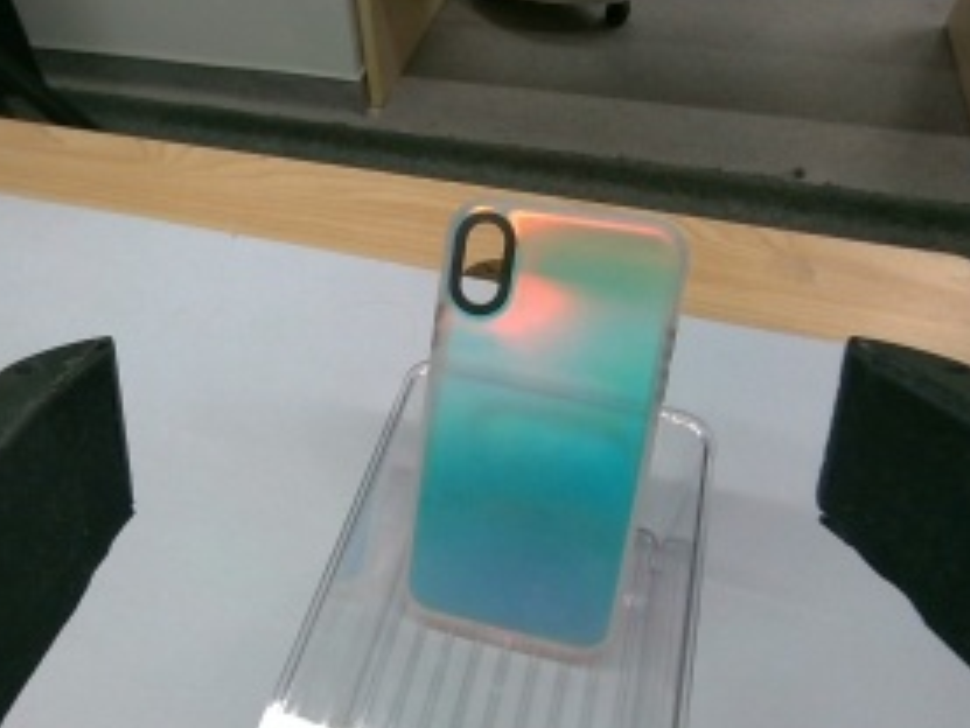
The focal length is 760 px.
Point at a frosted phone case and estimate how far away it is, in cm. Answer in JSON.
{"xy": [551, 348], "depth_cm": 23.6}
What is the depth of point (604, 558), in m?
0.243
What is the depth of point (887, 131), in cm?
146.3
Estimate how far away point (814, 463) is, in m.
0.303
